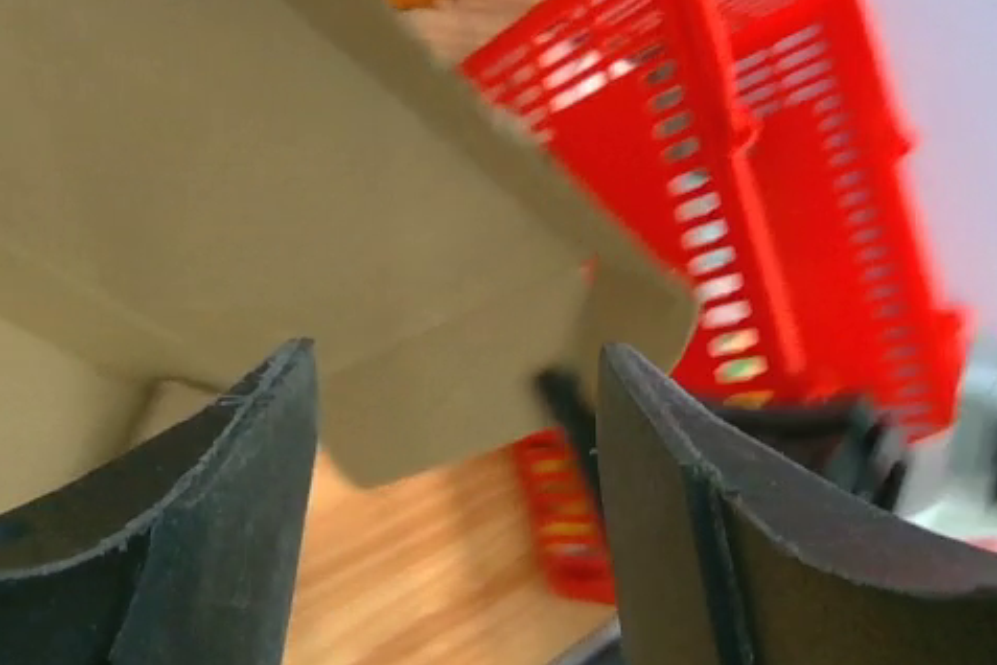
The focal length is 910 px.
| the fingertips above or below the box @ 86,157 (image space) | Below |
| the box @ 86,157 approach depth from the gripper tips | 15.2cm |
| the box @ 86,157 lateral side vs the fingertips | Left |
